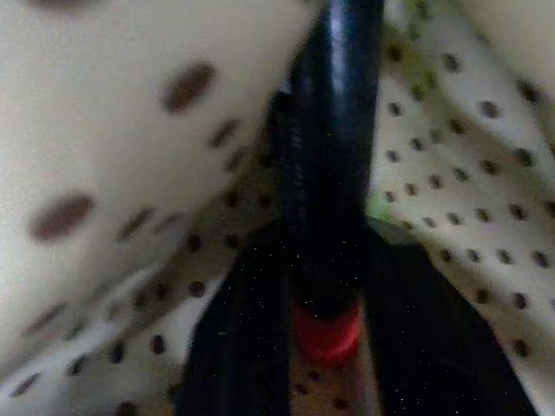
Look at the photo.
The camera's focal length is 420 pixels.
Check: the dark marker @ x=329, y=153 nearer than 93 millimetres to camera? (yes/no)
yes
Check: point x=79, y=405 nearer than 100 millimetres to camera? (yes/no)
yes
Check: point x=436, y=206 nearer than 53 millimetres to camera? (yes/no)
no
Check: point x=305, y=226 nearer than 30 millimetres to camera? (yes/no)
no
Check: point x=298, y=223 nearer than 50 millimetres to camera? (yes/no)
no
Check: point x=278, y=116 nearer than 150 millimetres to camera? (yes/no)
yes
